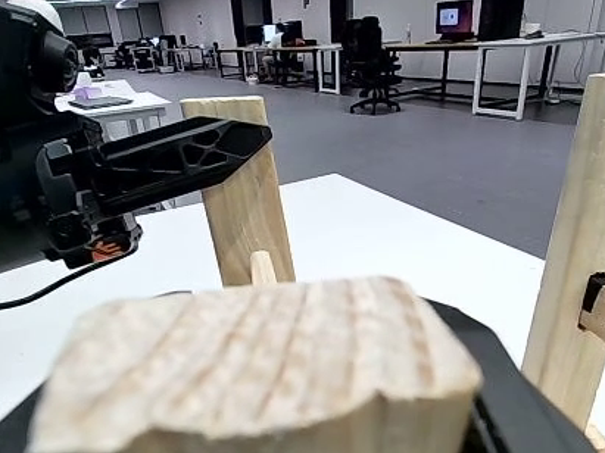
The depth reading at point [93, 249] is 18.8 cm.
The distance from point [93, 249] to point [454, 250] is 47.5 cm.
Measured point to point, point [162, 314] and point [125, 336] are 0.6 cm apart.
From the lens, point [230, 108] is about 20.8 cm away.
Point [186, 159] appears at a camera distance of 19.3 cm.
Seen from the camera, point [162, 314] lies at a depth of 6.8 cm.
